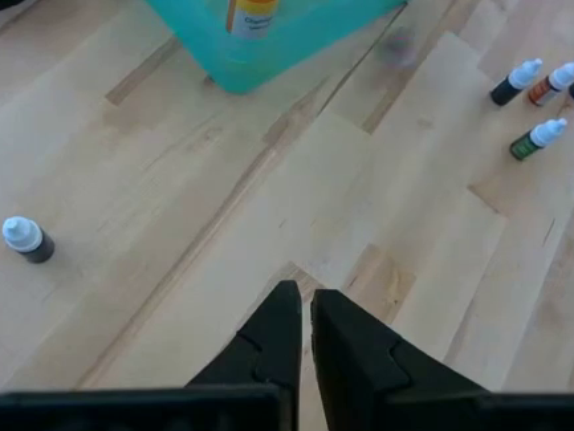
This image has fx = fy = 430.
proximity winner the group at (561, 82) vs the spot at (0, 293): the spot at (0, 293)
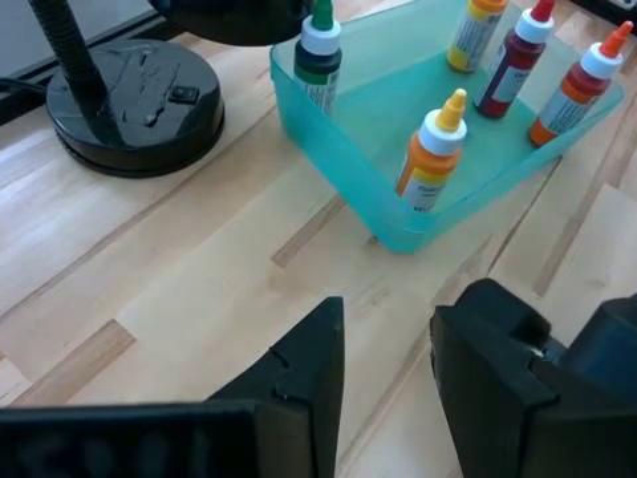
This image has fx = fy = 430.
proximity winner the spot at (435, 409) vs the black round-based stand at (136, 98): the spot at (435, 409)
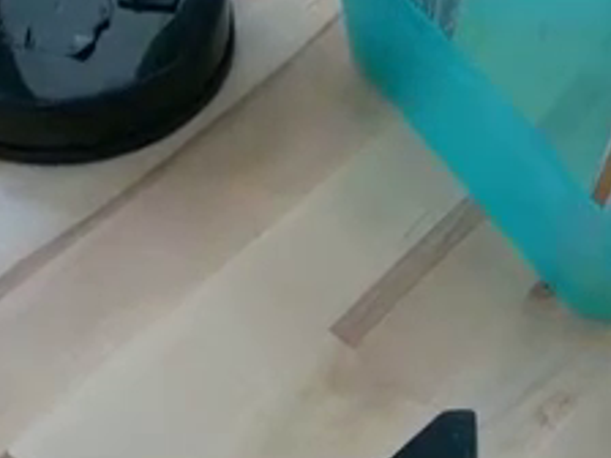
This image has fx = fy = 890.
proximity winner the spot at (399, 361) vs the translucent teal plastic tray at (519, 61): the spot at (399, 361)
